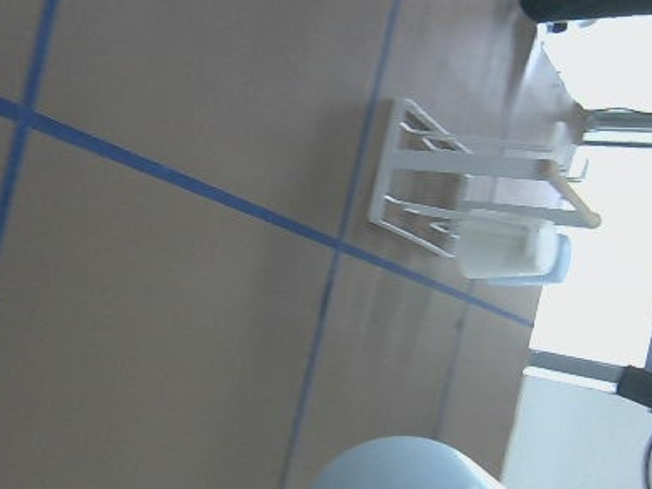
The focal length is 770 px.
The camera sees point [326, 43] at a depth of 697 mm.
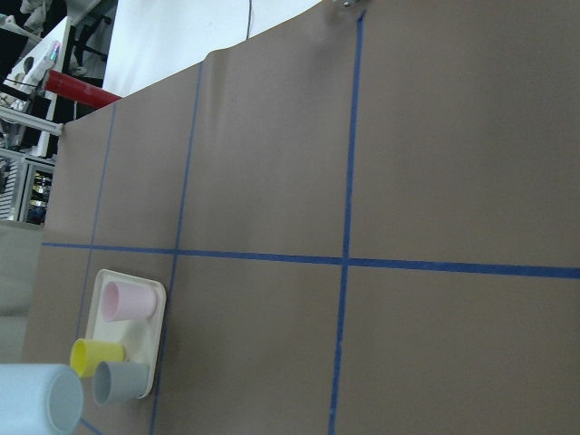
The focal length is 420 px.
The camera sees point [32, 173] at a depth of 1881 mm.
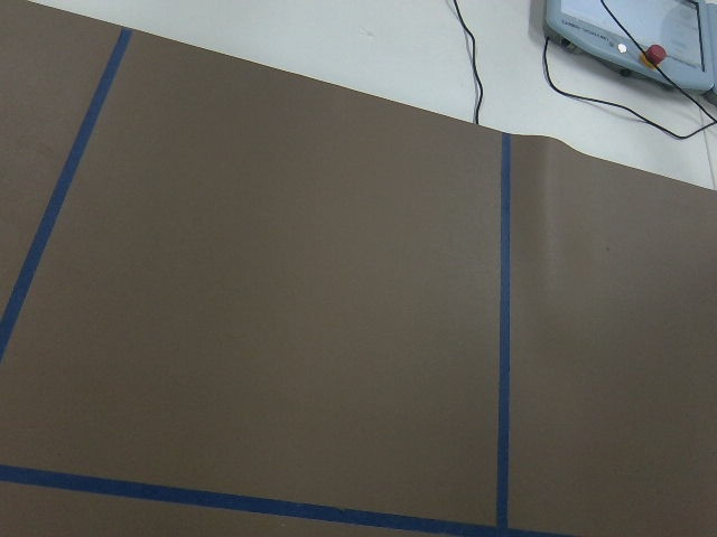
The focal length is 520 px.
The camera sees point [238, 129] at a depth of 489 mm.
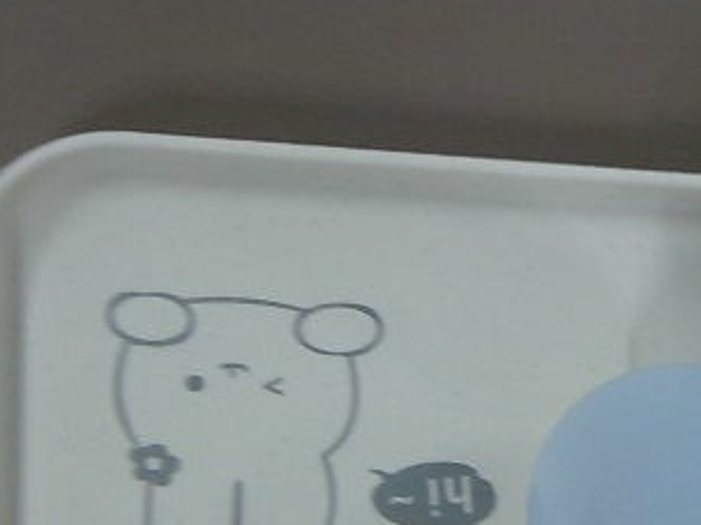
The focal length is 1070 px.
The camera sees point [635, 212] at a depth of 232 mm.
